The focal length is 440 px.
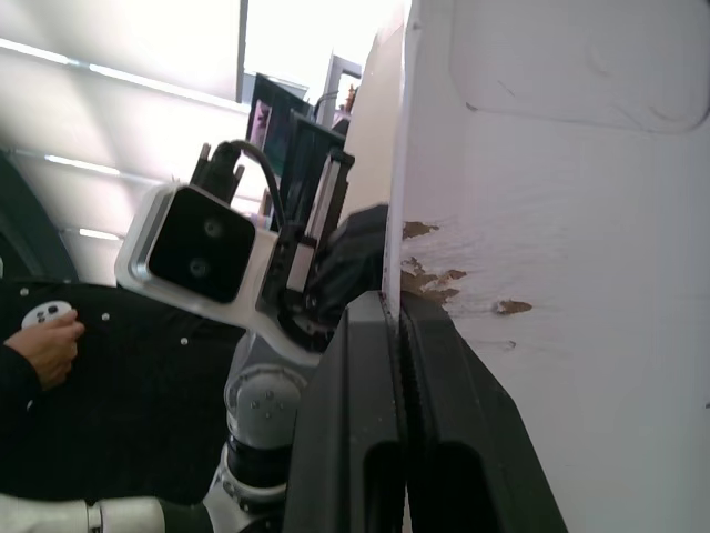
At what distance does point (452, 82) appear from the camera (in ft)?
0.407

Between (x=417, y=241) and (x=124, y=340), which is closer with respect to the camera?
(x=417, y=241)

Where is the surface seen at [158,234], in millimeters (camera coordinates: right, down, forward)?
(-72, -12, 164)

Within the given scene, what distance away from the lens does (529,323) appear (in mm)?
116

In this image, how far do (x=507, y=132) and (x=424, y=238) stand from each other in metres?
0.041

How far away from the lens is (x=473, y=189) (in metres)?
0.118

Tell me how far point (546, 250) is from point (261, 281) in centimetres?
11.7

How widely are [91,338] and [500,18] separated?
36.88 inches

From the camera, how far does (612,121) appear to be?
129mm

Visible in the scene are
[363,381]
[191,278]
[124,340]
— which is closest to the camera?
[363,381]

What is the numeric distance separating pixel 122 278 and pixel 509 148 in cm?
14.3

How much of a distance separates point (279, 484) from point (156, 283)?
0.196 metres

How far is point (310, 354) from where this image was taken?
20.4 centimetres

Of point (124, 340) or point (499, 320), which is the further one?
point (124, 340)

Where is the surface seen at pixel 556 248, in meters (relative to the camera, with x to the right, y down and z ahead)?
(0.056, -0.005, 0.120)

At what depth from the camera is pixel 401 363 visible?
7.3 centimetres

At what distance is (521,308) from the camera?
116 millimetres

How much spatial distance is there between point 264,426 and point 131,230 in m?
0.156

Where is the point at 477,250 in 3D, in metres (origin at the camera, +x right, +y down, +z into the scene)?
(0.033, -0.004, 0.115)

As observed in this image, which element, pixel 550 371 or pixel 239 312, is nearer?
pixel 550 371

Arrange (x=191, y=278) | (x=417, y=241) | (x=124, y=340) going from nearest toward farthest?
(x=417, y=241)
(x=191, y=278)
(x=124, y=340)

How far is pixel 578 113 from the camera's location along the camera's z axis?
128 mm

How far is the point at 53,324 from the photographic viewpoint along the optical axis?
2.686 feet
